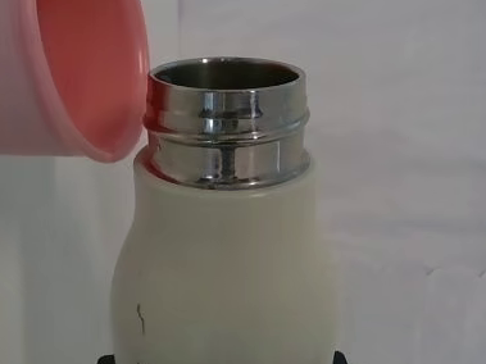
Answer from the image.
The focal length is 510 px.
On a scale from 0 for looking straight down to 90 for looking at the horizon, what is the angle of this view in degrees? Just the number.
79
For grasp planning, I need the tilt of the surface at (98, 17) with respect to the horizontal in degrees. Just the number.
79
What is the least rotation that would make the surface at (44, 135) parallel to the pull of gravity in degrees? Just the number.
8
